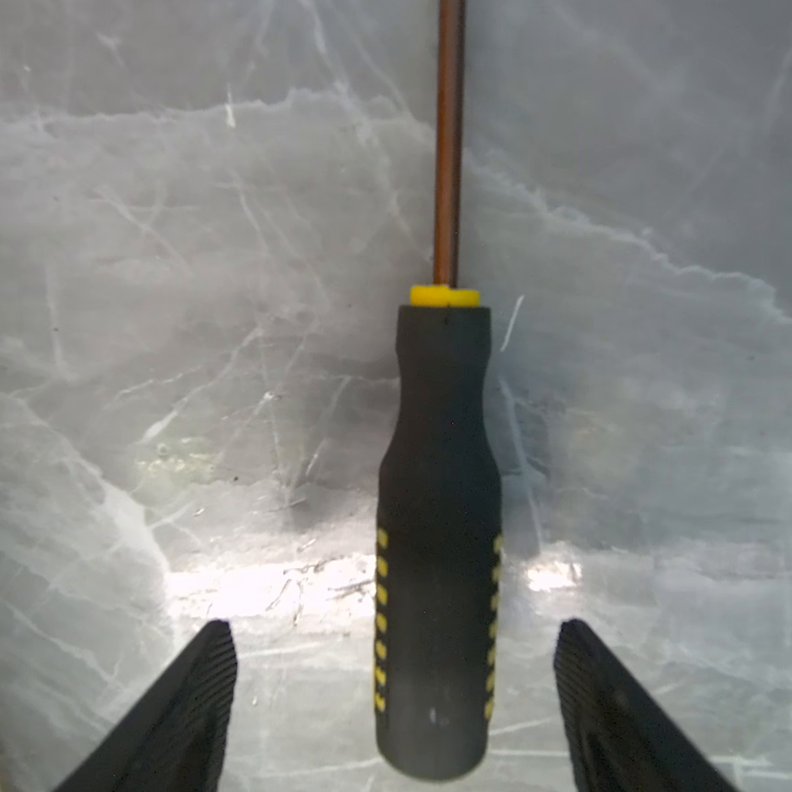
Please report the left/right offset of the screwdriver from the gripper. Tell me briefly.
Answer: Just about 0.7 centimetres to the right.
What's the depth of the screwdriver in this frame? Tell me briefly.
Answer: Roughly 8.6 centimetres from the viewpoint.
